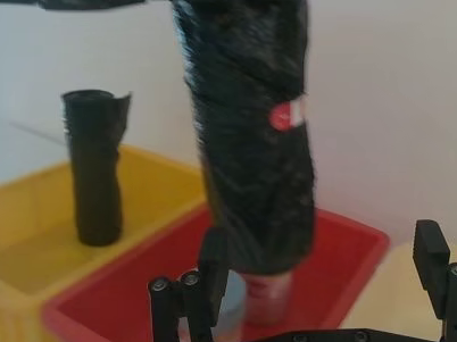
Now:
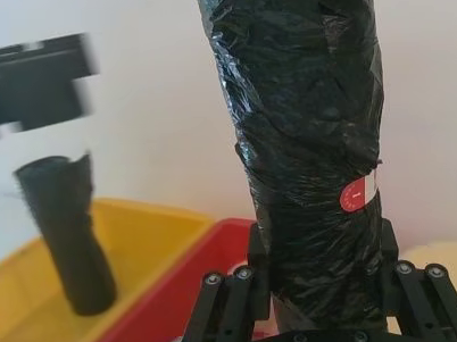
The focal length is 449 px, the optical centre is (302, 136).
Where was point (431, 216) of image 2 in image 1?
[388, 197]
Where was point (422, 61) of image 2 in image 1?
[403, 53]
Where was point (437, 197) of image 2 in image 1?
[396, 179]
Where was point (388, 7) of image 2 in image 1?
out of view
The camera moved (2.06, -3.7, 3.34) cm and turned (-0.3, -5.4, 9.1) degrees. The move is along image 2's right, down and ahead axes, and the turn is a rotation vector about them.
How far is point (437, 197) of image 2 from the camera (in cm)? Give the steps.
Match in image 1: (396, 179)
Lens distortion: small
With the camera's turn undone = (396, 179) rotated by (0.3, 5.4, -9.1) degrees = (447, 158)
Parallax in y = 158 − 197 = -39 px
Pixels from centre = 158 − 136 = 22 px
Depth = (focal length × move down − pixels from centre × move ahead) ÷ parallax = (449 × (-3.7) − 22 × 3.34) ÷ (-39) = (-1661.3 − 73.48) ÷ (-39) = -1734.78 ÷ (-39) = 44.5 cm
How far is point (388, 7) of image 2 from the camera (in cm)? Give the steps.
Match in image 1: out of view, so can't triangulate
Depth by eye ≈ 40.1 cm
